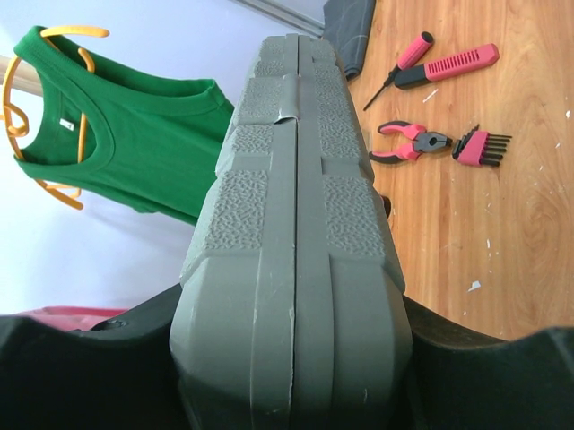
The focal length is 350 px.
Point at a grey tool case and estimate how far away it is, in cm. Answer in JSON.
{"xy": [317, 255], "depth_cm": 7.5}
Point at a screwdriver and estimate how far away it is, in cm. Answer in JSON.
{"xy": [423, 42], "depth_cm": 45.8}
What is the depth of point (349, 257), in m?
0.075
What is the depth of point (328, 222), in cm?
8.2
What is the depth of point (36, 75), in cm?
45.1
